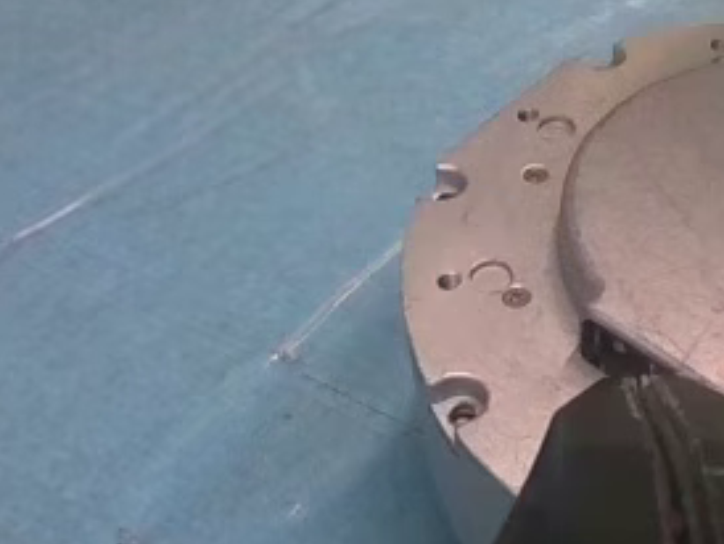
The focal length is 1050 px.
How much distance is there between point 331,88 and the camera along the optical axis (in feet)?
0.759

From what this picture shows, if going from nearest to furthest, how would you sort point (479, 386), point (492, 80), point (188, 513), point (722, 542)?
1. point (722, 542)
2. point (479, 386)
3. point (188, 513)
4. point (492, 80)

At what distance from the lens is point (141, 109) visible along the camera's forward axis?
0.759 ft

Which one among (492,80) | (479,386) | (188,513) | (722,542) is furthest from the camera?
(492,80)

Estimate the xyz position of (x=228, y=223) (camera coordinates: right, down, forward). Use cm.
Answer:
(-2.4, -0.9, 19.8)

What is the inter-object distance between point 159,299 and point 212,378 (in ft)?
0.075

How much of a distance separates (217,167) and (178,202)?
0.013m

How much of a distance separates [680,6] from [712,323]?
166mm

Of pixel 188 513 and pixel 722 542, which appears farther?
pixel 188 513

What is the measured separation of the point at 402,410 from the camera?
0.157m

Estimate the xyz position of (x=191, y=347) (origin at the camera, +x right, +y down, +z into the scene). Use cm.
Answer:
(-2.7, 1.3, 17.3)

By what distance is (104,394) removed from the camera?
0.548 feet

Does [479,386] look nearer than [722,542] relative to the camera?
No

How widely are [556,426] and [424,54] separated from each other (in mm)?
161

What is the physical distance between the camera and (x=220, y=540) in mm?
144

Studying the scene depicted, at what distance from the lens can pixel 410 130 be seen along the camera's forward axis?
8.48 inches

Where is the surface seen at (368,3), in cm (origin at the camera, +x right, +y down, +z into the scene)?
(0.3, -6.6, 26.1)

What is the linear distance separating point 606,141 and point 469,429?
4.1cm

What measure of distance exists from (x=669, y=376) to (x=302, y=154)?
0.123 metres

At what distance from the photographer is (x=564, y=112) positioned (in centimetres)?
13.9

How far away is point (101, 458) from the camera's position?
157mm

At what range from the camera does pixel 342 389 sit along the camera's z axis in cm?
16.2
